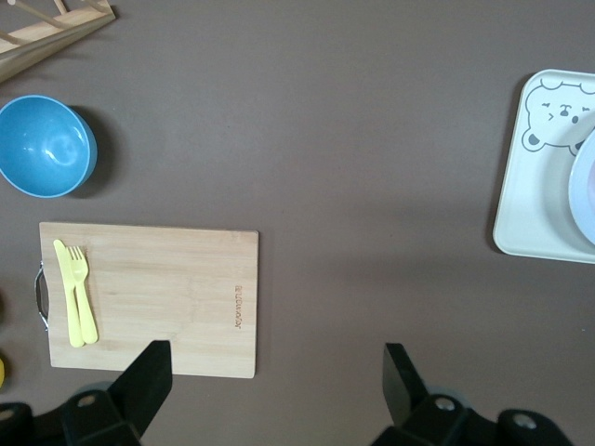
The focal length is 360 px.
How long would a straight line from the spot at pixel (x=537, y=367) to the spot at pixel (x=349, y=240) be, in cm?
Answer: 37.5
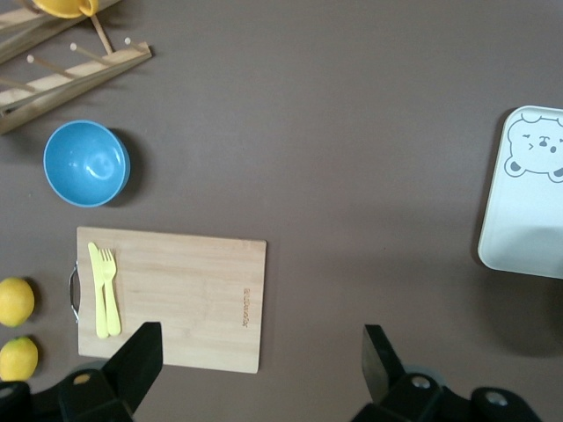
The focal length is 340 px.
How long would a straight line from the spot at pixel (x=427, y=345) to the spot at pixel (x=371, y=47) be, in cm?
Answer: 51.4
